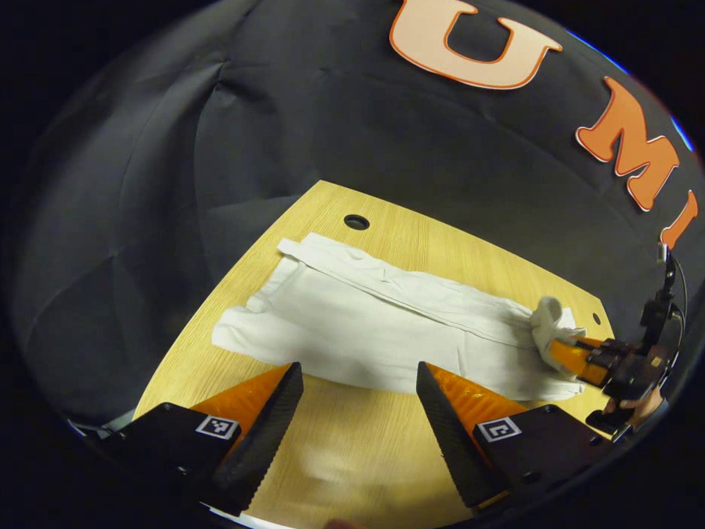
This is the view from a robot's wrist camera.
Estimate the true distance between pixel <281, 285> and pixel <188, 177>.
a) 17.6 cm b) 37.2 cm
b
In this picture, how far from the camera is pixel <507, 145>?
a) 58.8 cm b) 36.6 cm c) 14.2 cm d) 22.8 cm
b
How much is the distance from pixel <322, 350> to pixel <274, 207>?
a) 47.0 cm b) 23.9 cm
a
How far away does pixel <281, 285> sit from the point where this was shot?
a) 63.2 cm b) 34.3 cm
b
